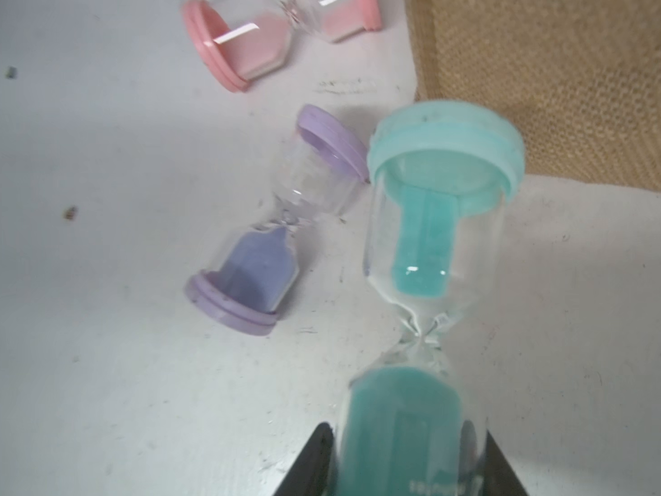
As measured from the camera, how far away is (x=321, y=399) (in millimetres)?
147

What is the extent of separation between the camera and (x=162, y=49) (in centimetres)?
23.2

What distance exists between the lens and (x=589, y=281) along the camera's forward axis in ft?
0.398

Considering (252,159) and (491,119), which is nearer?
(491,119)

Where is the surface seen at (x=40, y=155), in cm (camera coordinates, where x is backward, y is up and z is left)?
(-24.1, 5.8, 19.7)

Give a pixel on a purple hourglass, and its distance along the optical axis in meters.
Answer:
(257, 256), 0.151 meters

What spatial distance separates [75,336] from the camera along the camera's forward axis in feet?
0.653

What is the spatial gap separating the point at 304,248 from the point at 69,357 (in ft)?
0.504

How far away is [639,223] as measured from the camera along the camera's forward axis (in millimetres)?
119

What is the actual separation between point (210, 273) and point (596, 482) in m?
0.186

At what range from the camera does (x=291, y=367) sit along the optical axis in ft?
0.506

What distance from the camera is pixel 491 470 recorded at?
0.210 feet

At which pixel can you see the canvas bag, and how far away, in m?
(610, 78), 0.076 m

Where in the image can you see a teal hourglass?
(427, 285)

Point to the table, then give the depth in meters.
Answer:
(71, 383), 0.194 meters

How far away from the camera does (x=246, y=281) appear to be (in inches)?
5.79

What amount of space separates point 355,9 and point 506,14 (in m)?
0.122

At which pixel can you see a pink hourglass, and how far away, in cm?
(281,32), 18.5 cm

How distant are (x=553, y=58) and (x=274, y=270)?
0.422 feet

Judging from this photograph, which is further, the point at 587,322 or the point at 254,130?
the point at 254,130

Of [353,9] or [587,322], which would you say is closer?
[587,322]

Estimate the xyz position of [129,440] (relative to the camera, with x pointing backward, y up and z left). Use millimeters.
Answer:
(-175, -97, 107)
